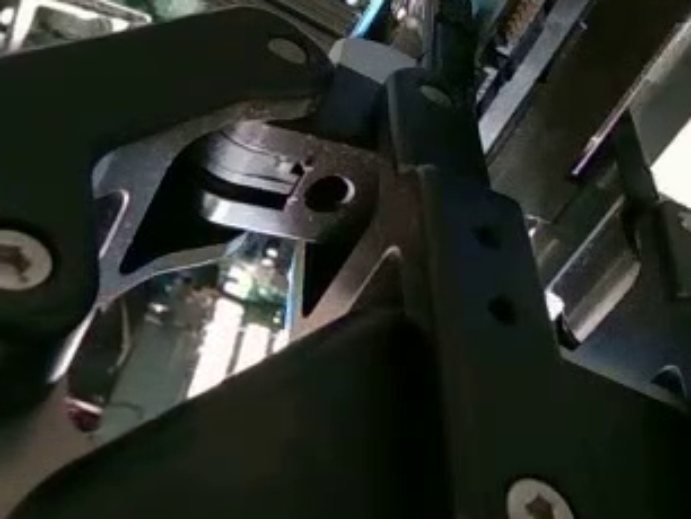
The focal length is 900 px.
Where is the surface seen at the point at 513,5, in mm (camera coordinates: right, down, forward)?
(27, -41, 141)

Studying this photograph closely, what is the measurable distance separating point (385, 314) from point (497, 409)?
0.060 feet

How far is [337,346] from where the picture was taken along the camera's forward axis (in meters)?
0.083

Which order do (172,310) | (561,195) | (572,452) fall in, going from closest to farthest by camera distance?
(572,452)
(561,195)
(172,310)

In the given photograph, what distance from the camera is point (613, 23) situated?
132 millimetres

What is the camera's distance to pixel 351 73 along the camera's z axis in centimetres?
12.1

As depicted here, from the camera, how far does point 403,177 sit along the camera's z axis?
10.1cm

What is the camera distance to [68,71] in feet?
0.301

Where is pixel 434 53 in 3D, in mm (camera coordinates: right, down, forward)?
(13, -31, 131)

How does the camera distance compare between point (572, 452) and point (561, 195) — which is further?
point (561, 195)

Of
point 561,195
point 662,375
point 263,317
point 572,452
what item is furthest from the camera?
point 263,317

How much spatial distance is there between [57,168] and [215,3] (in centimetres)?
38.9

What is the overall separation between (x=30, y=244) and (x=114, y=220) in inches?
0.78

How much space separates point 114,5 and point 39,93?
1.278ft

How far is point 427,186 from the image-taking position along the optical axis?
0.095 meters

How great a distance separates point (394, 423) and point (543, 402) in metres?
0.013

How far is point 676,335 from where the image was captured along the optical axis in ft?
0.336

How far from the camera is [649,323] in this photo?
111mm

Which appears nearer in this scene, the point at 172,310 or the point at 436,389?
the point at 436,389

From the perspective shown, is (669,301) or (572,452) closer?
(572,452)

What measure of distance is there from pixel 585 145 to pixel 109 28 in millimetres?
371

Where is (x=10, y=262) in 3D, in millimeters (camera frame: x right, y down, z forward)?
(-26, 0, 74)

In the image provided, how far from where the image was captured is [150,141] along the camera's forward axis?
90 mm
